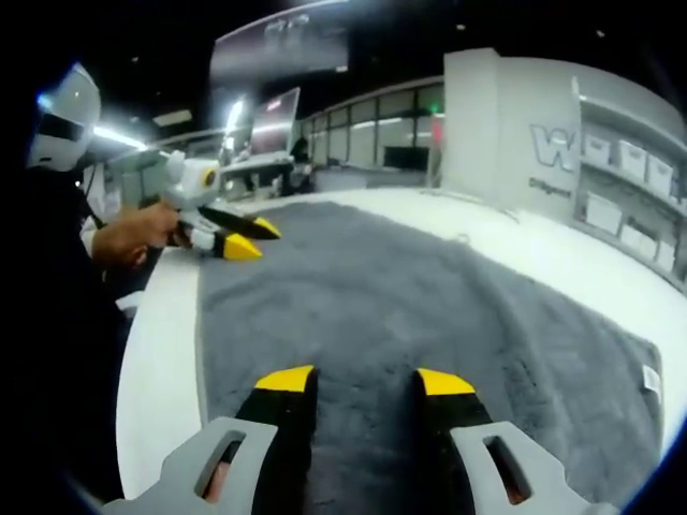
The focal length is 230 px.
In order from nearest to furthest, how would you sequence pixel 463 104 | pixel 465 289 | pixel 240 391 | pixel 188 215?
pixel 240 391 < pixel 465 289 < pixel 188 215 < pixel 463 104

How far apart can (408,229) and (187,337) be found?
34.2 centimetres

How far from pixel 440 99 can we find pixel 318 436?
414.8cm

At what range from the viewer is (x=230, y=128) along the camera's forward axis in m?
4.179

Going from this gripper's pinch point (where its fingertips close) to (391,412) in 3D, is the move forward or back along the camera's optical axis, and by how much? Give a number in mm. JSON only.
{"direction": "back", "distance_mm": 31}

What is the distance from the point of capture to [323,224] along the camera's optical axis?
37.8cm

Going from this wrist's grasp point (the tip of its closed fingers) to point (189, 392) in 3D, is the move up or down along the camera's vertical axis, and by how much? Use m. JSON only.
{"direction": "down", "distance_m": 0.020}

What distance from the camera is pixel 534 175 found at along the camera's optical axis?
5.964ft

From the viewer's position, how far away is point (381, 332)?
0.502ft

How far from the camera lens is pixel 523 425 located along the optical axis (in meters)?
0.071

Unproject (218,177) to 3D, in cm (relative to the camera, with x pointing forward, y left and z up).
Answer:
(26.4, 20.1, 13.0)

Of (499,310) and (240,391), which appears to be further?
(499,310)

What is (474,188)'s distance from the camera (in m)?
2.380

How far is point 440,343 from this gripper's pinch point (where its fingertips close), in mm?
46

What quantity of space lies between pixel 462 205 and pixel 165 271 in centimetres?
78.4

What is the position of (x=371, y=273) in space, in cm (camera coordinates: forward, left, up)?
(23.1, -1.4, -0.6)

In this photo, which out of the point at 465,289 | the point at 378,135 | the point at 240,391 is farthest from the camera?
the point at 378,135

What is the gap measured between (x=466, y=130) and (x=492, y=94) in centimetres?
61.2

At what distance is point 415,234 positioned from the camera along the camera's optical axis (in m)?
0.349

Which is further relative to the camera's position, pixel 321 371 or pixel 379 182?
pixel 379 182

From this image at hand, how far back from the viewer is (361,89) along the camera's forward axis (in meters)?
3.671

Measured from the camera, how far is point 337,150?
518.2cm

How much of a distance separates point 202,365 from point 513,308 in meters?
0.251

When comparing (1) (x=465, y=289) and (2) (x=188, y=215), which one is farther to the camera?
(2) (x=188, y=215)

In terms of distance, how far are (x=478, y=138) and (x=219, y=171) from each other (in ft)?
9.209

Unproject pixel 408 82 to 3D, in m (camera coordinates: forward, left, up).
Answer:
(2.953, -0.887, 3.276)

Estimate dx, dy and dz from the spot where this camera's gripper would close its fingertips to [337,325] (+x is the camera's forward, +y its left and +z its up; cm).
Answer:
(3.1, 2.6, 1.4)
